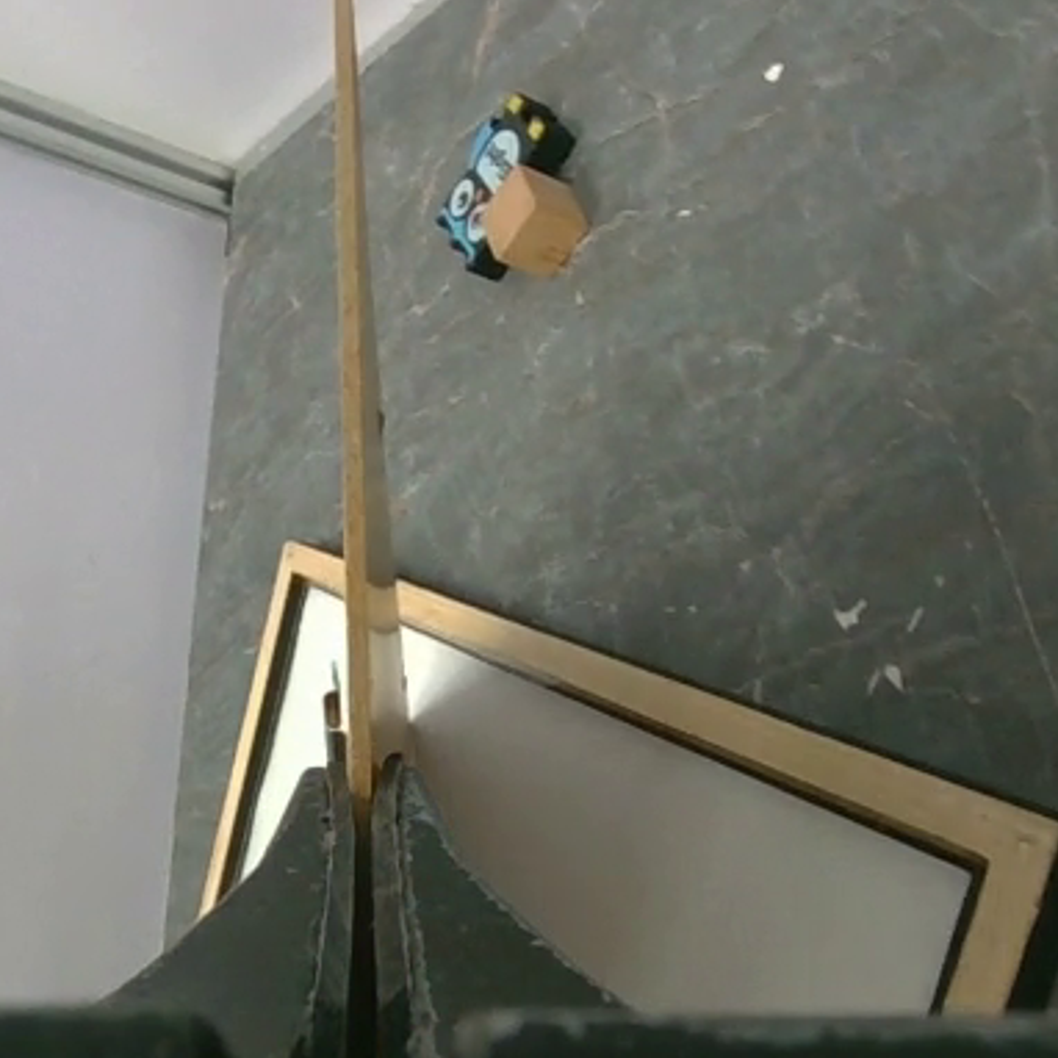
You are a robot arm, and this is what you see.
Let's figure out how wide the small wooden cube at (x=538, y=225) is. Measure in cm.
3.9
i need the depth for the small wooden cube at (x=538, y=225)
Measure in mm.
491
